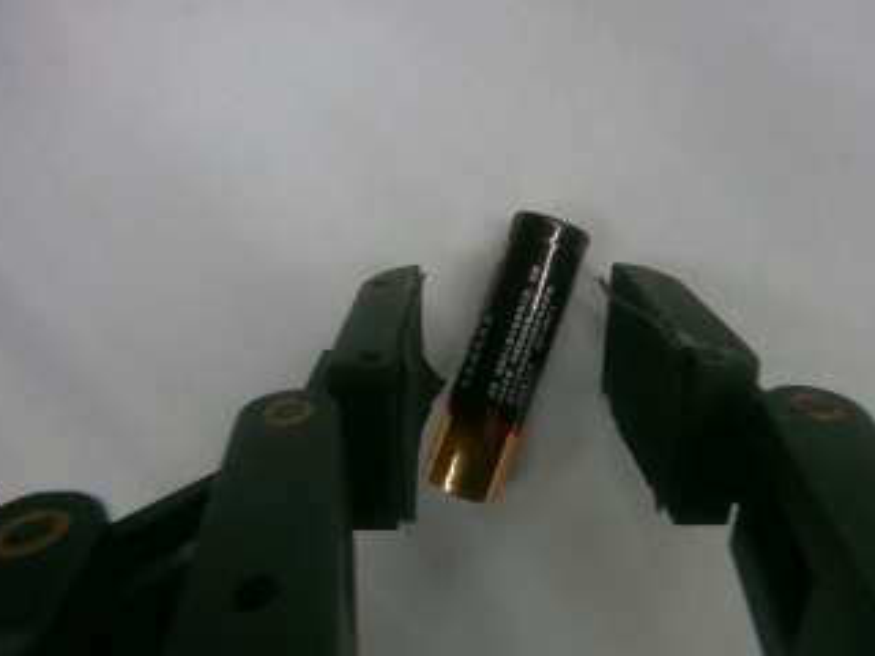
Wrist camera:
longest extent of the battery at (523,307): 5.0 cm
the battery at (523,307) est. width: 1.3 cm
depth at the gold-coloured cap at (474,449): 10.2 cm
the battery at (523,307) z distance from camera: 9.9 cm
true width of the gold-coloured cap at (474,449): 1.4 cm
